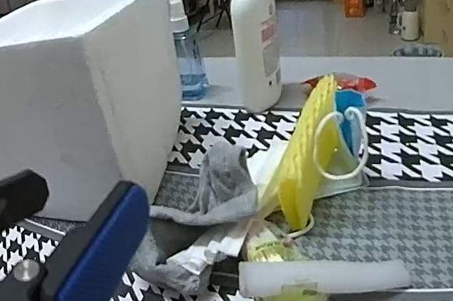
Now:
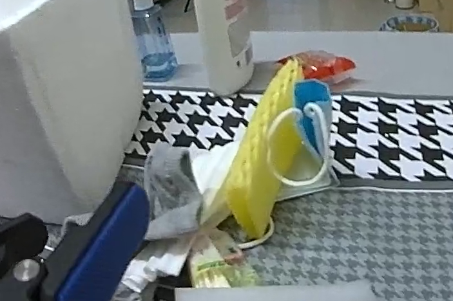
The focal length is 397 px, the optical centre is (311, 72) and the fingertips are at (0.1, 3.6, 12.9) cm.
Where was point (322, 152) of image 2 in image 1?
[356, 153]
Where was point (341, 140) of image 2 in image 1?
[368, 149]
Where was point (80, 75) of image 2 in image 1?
[137, 85]
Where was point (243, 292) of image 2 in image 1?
[299, 264]
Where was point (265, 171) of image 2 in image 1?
[312, 166]
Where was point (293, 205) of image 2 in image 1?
[329, 202]
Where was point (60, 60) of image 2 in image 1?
[124, 69]
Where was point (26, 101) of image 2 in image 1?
[94, 103]
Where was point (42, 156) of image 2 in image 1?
[107, 156]
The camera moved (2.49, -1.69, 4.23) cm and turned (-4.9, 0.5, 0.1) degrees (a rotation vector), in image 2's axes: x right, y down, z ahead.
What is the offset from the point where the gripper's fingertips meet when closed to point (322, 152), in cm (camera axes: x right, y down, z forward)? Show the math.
In image 1: (356, 153)
Lens distortion: small
Without the rotation = (356, 153) rotated by (4.9, -0.5, -0.1) degrees = (352, 118)
Disparity in y = 118 - 152 = -34 px
Pixels from centre = 118 - 72 = 46 px
Depth = (focal length * move down - pixels from centre * move ahead) / disparity = (397 * (-1.69) - 46 * 4.23) / (-34) = (-670.93 - 194.58) / (-34) = -865.51 / (-34) = 25.5 cm
Right of the camera ~ 0.7 cm
Down from the camera ~ 5.3 cm
From the fingertips = (right, down, depth) - fingertips = (0.7, 5.3, 25.5) - (0.1, 3.6, 12.9) = (0.6, 1.7, 12.6) cm
If I closed now, would that point be between the fingertips? no
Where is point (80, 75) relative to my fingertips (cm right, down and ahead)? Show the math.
In image 1: (137, 85)
Lens distortion: too large to triangulate
Depth ~ 24.8 cm
Right of the camera ~ -16.5 cm
Down from the camera ~ 0.2 cm
From the fingertips = (right, down, depth) - fingertips = (-16.5, 0.2, 24.8) - (0.1, 3.6, 12.9) = (-16.6, -3.4, 11.9) cm
If I closed now, would that point be between the fingertips? no
